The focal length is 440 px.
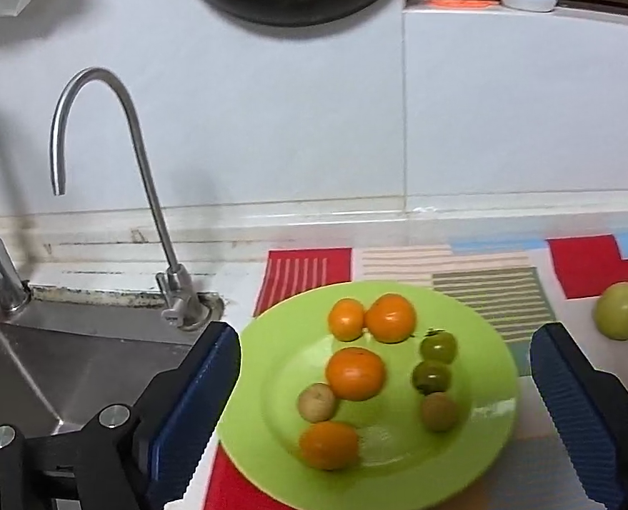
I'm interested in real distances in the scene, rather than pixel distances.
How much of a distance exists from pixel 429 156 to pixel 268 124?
159 mm

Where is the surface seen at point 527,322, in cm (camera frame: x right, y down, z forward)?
(18.3, 6.2, 34.6)

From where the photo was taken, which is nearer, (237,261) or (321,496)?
(321,496)

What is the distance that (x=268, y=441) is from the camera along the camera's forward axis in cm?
27.9

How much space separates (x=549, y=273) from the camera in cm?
38.9

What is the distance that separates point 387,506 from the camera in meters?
0.225

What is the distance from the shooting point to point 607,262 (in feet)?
1.250

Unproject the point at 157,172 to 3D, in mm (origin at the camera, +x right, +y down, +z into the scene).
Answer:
(-173, -85, 454)

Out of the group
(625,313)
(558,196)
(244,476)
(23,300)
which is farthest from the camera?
(23,300)

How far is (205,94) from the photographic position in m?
0.397

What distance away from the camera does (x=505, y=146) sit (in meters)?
0.391

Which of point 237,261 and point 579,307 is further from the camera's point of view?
point 237,261

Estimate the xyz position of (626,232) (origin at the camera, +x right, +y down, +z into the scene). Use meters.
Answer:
(0.347, -0.018, 0.400)

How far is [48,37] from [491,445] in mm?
548

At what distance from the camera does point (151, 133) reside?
42.7cm

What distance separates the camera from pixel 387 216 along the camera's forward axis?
0.442 m

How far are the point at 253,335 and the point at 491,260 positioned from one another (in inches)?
9.49

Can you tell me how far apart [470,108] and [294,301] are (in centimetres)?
24.0

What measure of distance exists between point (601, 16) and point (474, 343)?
344 mm

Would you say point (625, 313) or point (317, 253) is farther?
point (317, 253)

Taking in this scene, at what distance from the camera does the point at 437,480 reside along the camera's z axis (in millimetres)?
234

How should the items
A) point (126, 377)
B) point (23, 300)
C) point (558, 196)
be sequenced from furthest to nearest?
point (23, 300)
point (558, 196)
point (126, 377)

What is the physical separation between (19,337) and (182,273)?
0.246 m
